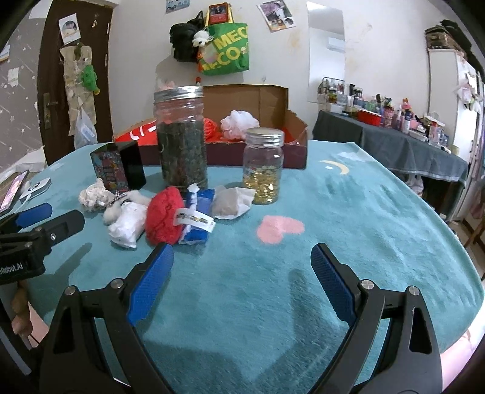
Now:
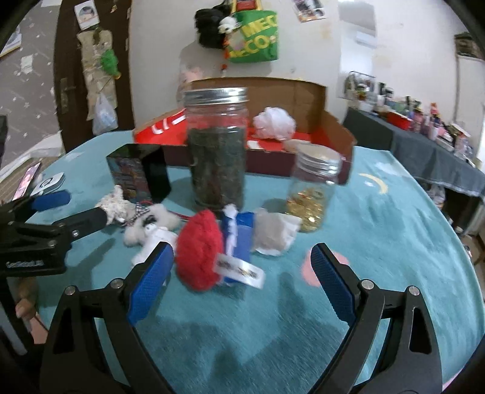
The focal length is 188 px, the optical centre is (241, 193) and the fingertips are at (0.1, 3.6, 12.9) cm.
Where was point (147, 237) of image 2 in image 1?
[122, 211]
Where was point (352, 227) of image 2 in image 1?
[307, 199]
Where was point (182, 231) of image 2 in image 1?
[151, 201]
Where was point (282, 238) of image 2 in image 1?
[236, 205]
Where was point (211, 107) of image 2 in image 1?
[174, 102]
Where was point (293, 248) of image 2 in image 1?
[248, 215]
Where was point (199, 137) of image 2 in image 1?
[165, 127]
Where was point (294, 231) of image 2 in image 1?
[249, 201]
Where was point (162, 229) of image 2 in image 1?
[135, 203]
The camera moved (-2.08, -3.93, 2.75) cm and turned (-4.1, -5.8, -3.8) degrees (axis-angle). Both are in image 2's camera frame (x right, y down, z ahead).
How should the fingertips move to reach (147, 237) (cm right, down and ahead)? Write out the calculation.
In image 1: (122, 211)
Lens distortion: too large to triangulate
Estimated depth ≈ 14.3 cm
Right of the camera ≈ -8.0 cm
Down from the camera ≈ 3.8 cm
From the fingertips = (right, down, depth) - fingertips = (-8.0, 3.8, 14.3) - (0.1, 3.6, 12.9) = (-8.1, 0.2, 1.4) cm
Between the fingers? no
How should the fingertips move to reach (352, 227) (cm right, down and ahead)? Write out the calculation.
In image 1: (307, 199)
Lens distortion: too large to triangulate
Estimated depth ≈ 17.8 cm
Right of the camera ≈ 12.2 cm
Down from the camera ≈ 3.7 cm
From the fingertips = (right, down, depth) - fingertips = (12.2, 3.7, 17.8) - (0.1, 3.6, 12.9) = (12.1, 0.1, 4.9) cm
Between the fingers? no
